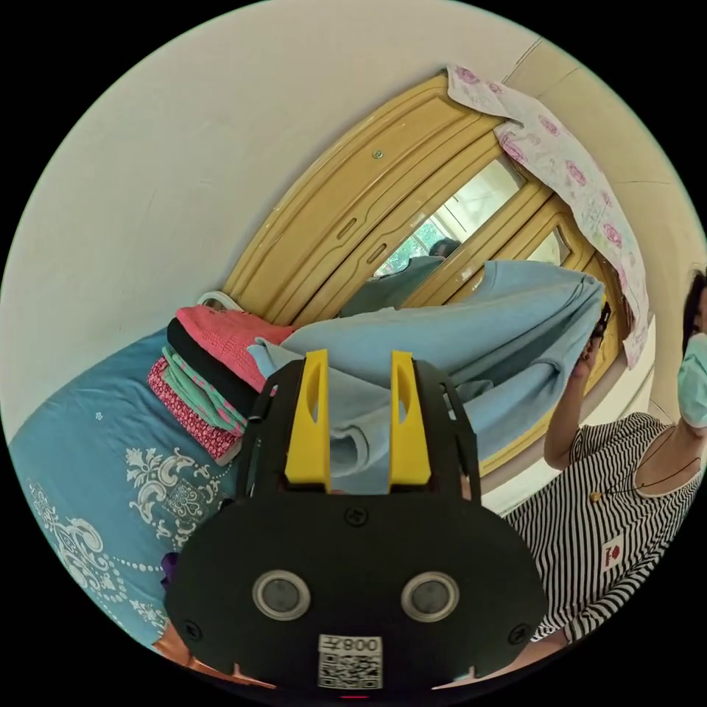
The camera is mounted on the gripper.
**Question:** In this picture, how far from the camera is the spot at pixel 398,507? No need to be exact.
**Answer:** 5 centimeters

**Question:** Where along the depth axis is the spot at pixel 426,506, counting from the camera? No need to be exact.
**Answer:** 5 centimeters

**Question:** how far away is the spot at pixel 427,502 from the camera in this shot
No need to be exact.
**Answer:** 5 centimeters

